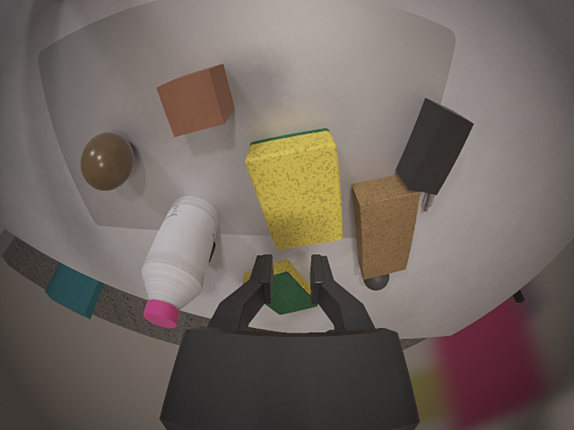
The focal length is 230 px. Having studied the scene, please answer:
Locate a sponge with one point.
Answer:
[298, 187]

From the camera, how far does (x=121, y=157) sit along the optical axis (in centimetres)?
16.3

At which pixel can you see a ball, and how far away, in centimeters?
[107, 161], 15.2 centimeters

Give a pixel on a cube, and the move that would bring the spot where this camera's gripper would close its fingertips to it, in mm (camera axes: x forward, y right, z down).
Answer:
(197, 100), offset (-17, -63, -110)

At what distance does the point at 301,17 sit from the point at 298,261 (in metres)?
0.282

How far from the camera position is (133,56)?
13.5 centimetres

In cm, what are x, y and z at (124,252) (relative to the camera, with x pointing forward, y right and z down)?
(30.8, -26.1, 6.0)

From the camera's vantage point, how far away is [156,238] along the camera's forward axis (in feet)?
0.646

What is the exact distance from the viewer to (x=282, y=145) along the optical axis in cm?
18.0

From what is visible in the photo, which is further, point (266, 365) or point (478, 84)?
point (478, 84)

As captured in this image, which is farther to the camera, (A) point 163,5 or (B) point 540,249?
(B) point 540,249

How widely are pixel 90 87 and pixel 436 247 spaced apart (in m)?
0.488

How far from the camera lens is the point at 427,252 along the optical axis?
316 mm

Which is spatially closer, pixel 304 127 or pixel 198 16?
pixel 198 16

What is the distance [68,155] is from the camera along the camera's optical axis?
7.42 inches

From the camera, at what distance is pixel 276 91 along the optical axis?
0.170 metres

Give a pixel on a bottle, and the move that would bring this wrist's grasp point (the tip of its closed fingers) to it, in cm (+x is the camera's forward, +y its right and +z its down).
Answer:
(178, 259), offset (2.8, -9.5, 0.4)

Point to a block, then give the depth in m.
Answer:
(432, 148), 0.164 m

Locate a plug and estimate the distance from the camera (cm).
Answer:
(428, 202), 23.6 cm

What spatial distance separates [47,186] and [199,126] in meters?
0.307

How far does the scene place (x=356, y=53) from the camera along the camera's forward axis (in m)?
0.146

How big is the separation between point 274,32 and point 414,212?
0.208 metres

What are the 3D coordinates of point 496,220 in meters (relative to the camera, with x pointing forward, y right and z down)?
(0.275, 0.346, 0.010)
